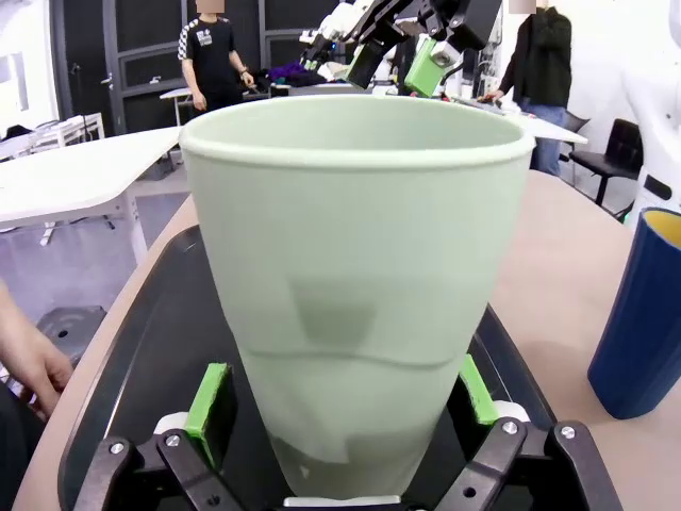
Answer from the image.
The distance from the camera to point (300, 108) is 4.9 inches.
The distance from the camera to point (182, 415) is 4.1 inches.
The distance from the camera to point (148, 151) is 31.3 inches.
The distance from the camera to point (592, 139) is 111.8 inches.
The distance from the camera to point (607, 36) is 92.2 inches.
The distance from the camera to point (192, 329) is 10.4 inches.
